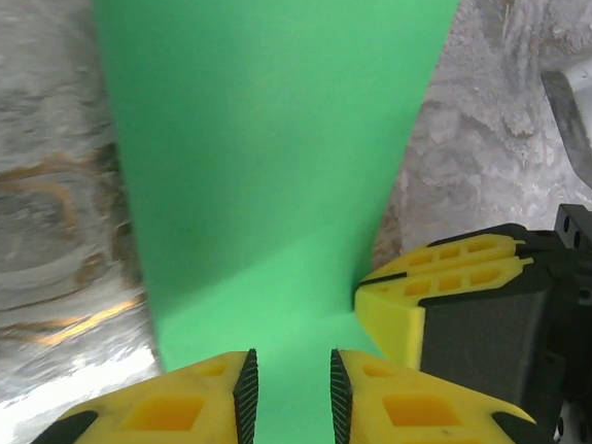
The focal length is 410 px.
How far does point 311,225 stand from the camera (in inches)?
5.66

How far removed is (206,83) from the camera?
108 mm

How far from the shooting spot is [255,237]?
132mm

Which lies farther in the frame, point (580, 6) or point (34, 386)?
point (580, 6)

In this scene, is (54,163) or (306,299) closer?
(54,163)

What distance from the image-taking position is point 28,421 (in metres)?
0.103

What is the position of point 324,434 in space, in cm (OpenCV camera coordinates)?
(1.3, 9.3, 17.6)

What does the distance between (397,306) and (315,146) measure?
0.204 ft

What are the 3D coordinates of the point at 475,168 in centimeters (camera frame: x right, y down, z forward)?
(9.5, -2.8, 21.4)

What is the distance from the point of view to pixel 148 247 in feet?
0.372

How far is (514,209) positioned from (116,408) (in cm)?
25.1

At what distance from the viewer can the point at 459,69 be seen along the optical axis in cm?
19.1

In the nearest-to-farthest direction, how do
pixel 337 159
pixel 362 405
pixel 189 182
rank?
1. pixel 362 405
2. pixel 189 182
3. pixel 337 159

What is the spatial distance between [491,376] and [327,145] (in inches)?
3.69

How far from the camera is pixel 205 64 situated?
106 mm

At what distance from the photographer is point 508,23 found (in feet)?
0.688

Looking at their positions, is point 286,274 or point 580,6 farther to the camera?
point 580,6

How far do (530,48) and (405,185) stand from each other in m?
0.128

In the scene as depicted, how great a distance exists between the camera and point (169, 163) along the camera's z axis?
0.110m

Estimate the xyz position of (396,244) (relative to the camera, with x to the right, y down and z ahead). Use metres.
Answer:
(0.046, 0.010, 0.184)

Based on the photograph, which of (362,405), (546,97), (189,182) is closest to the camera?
(362,405)

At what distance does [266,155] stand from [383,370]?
0.073m
